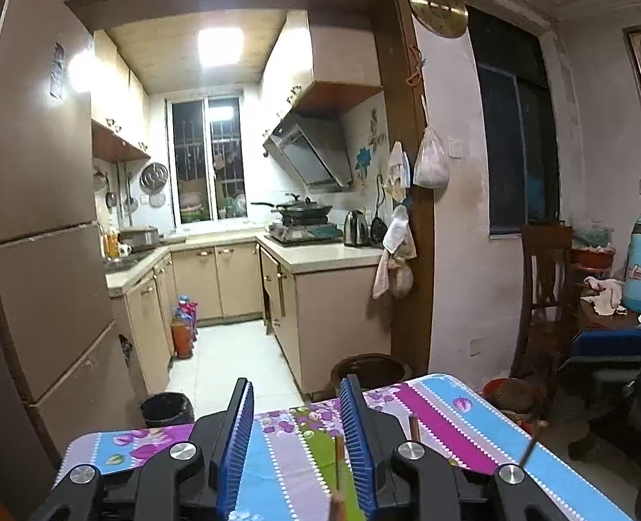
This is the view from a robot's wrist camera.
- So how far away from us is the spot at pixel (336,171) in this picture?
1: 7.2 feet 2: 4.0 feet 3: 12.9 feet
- 1
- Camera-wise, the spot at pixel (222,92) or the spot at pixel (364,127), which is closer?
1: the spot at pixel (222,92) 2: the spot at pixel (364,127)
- 2
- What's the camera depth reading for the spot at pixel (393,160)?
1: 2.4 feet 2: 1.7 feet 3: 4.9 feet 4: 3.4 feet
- 3
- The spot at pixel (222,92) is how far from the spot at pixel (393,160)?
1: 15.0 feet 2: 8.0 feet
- 2
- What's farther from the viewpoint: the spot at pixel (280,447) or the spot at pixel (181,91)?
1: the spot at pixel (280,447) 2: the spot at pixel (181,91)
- 2
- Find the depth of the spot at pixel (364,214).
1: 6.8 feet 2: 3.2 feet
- 1
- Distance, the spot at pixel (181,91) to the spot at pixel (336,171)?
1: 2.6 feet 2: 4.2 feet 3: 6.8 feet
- 3
